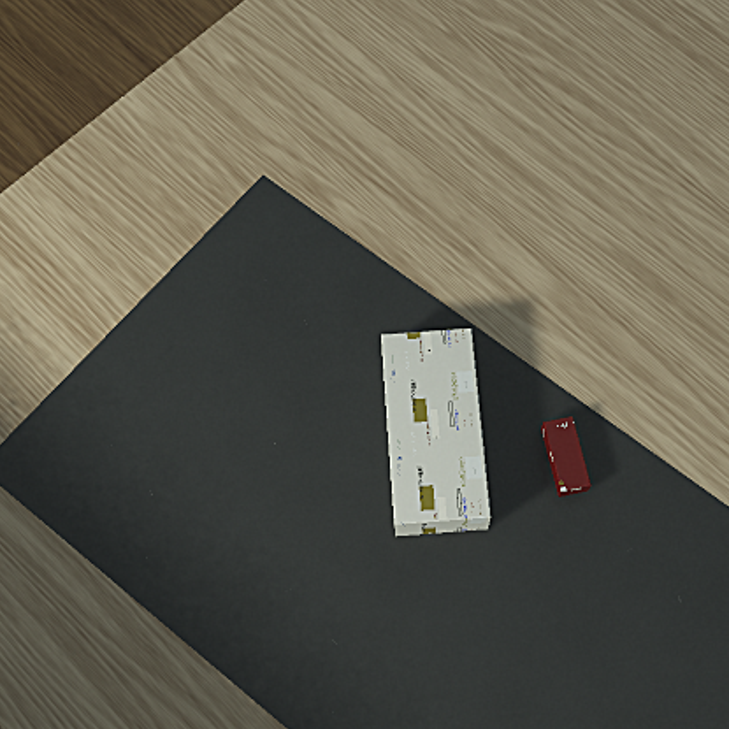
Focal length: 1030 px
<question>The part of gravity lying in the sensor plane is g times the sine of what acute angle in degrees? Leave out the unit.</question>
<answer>23</answer>
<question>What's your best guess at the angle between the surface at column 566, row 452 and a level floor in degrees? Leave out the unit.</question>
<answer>0</answer>
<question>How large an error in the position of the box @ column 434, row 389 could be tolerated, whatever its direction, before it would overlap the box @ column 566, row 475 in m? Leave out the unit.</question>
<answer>0.052</answer>
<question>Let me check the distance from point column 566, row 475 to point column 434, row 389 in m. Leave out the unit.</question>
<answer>0.125</answer>
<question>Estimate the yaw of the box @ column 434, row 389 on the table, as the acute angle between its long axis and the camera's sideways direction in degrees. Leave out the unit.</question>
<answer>87</answer>
